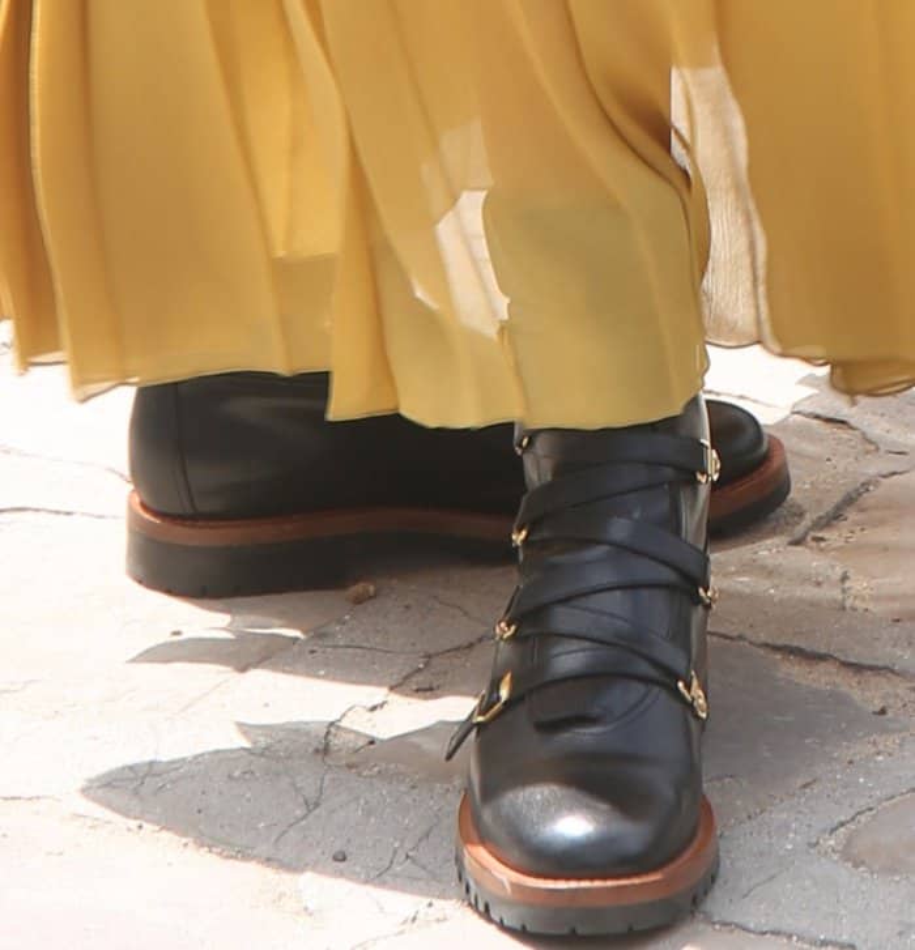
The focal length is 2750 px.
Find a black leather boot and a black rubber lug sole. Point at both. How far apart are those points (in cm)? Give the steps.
Black leather boot: pixel (341, 482), depth ≈ 125.8 cm
Black rubber lug sole: pixel (584, 915), depth ≈ 95.6 cm
Difference across the image ≈ 17.8 cm
Depth difference = 125.8 - 95.6 = 30.2 cm
Straight-line distance = √(difference across the image² + depth difference²) = √(17.8² + 30.2²) = 35.1 cm
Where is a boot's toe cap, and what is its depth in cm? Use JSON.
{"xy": [584, 827], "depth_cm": 96.6}
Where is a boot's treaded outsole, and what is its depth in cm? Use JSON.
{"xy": [357, 541], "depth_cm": 126.6}
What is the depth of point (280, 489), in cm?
124.9
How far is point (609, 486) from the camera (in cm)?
104.1
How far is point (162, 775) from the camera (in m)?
1.098
